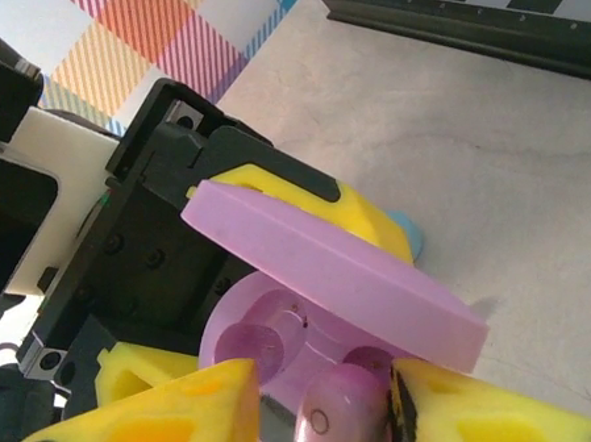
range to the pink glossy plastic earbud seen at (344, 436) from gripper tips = 0.011m.
